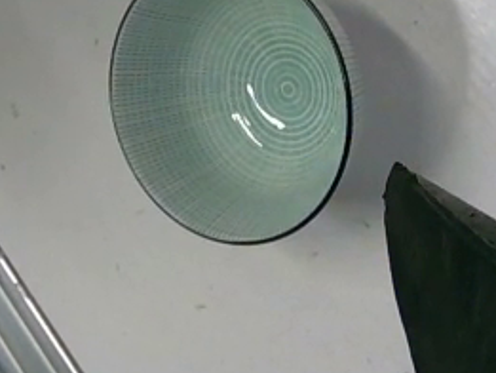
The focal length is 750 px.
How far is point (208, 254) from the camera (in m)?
0.378
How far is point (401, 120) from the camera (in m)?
0.306
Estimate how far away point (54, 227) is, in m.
0.448
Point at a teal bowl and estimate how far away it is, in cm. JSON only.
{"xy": [230, 69], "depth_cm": 33.3}
